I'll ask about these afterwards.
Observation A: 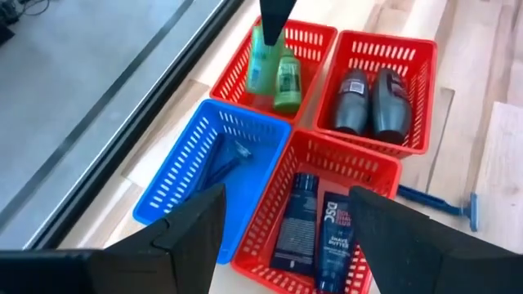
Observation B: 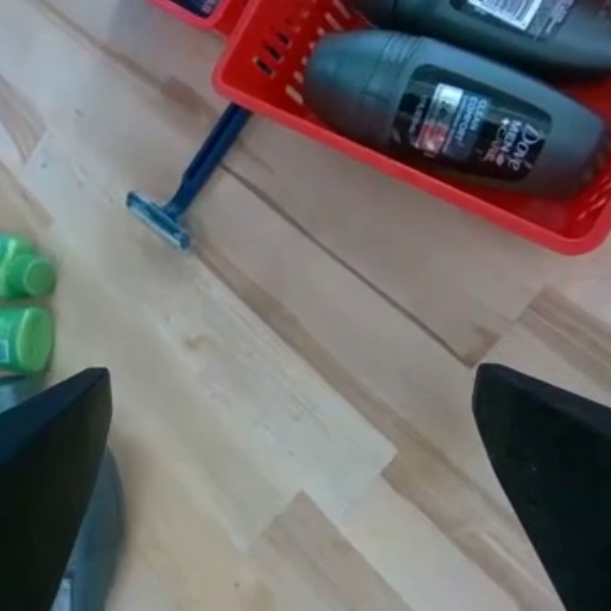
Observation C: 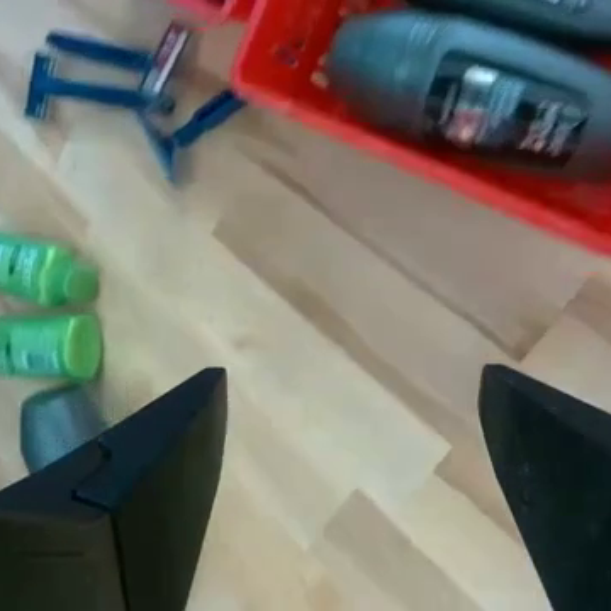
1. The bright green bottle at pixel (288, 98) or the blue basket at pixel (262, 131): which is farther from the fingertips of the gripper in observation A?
bright green bottle
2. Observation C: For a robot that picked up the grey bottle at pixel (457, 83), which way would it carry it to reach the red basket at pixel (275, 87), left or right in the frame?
left
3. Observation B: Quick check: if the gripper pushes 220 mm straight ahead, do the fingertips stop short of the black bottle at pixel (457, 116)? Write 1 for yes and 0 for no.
0
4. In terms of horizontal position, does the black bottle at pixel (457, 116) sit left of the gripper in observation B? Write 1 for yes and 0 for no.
0
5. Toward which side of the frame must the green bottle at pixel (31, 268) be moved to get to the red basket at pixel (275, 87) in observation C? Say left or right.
right
